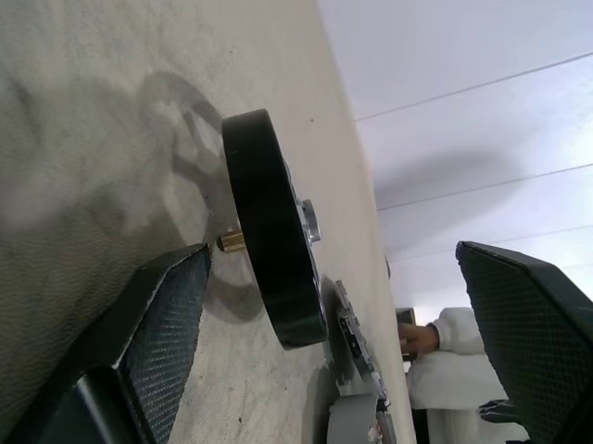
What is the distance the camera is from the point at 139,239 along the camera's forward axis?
90mm

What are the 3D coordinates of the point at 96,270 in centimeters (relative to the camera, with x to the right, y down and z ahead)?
(-4.2, 1.0, 7.6)

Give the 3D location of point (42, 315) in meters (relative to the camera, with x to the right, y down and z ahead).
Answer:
(-0.046, 0.016, 0.064)

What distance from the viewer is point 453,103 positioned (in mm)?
811

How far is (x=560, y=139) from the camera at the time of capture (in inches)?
33.03

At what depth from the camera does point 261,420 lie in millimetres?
132

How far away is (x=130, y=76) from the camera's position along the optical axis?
100mm

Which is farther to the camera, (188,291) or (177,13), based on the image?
(177,13)

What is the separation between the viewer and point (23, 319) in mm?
61

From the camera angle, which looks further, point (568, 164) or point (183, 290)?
point (568, 164)

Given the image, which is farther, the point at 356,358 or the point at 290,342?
the point at 356,358

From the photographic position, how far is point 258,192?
9.7 cm

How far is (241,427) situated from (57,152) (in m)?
0.098

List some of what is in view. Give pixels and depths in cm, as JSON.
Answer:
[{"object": "rotor", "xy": [274, 268], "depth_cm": 9.8}]

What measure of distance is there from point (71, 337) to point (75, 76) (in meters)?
0.058

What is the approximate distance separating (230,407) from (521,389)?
8.2cm

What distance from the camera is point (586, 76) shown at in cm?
72.9

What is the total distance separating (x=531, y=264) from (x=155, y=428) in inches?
3.22
